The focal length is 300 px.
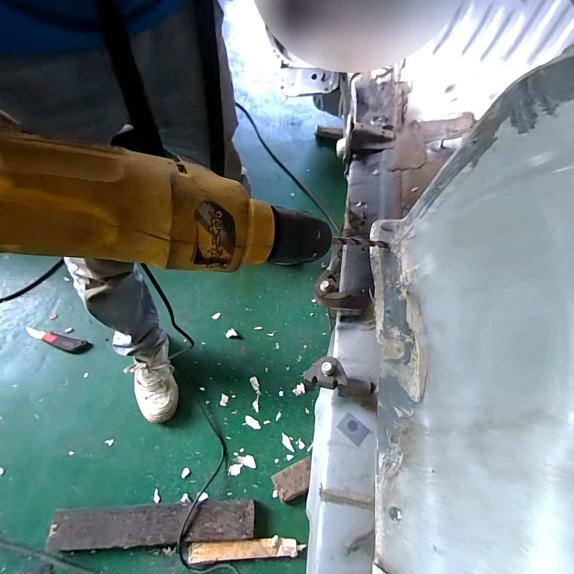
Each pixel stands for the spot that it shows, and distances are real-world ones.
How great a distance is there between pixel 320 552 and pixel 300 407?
54.2cm

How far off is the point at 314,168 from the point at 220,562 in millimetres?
1391

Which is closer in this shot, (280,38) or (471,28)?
(471,28)

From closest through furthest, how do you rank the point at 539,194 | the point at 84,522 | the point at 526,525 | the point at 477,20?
the point at 526,525
the point at 539,194
the point at 477,20
the point at 84,522

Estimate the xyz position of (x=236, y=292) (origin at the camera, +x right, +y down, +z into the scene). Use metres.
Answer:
(-0.170, 0.020, 1.033)

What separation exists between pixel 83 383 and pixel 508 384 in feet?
3.436

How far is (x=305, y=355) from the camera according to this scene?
0.945 m

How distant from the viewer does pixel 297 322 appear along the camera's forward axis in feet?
3.285

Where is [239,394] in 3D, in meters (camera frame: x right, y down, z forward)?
(-0.139, 0.314, 0.887)

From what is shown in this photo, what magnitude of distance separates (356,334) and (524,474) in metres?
0.326

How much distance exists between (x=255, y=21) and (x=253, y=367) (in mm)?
1709

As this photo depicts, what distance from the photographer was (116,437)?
82.4 cm

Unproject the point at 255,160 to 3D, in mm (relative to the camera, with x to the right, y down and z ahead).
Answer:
(-147, -600, 1436)

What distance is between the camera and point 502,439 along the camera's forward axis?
0.137 meters

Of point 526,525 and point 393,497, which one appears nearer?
point 526,525

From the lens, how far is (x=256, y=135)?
146.2 centimetres

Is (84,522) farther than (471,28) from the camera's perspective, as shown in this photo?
Yes

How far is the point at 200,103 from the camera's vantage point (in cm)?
50.4

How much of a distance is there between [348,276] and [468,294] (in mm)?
336

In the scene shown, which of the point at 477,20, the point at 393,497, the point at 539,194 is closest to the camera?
the point at 539,194

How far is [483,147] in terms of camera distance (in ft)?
0.590

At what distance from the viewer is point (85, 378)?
2.926ft

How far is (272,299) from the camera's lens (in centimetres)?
103.6
